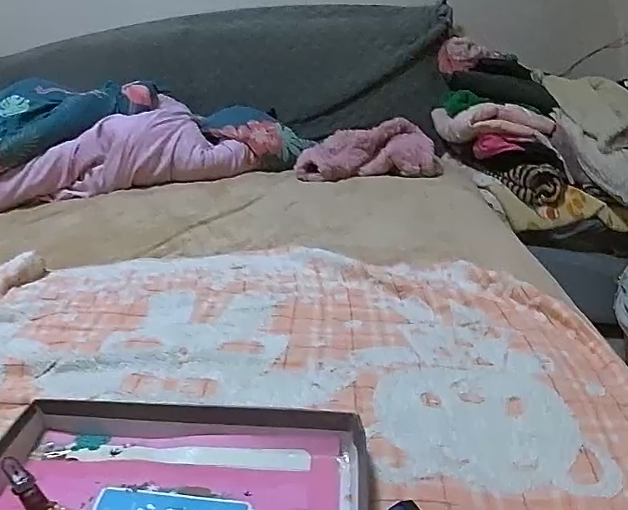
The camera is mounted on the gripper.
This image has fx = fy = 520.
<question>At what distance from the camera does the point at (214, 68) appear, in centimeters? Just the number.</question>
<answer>201.7</answer>
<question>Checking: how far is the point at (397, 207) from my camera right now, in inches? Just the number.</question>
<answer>46.7</answer>
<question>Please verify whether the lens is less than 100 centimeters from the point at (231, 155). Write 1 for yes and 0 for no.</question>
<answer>0</answer>
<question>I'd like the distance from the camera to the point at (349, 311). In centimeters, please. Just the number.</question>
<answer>67.9</answer>
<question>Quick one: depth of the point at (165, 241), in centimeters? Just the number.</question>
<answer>99.1</answer>
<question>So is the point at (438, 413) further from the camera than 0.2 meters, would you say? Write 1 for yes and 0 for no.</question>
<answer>1</answer>
